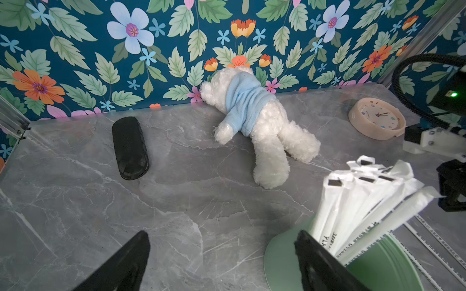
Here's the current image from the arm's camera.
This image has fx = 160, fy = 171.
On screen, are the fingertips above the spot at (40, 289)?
yes

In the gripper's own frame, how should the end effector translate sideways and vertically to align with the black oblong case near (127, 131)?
228 mm left; 55 mm down

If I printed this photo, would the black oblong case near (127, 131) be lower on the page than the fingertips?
no

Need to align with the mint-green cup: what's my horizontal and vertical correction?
158 mm right; 87 mm down

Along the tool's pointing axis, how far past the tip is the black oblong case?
291 mm

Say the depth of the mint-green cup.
161 mm

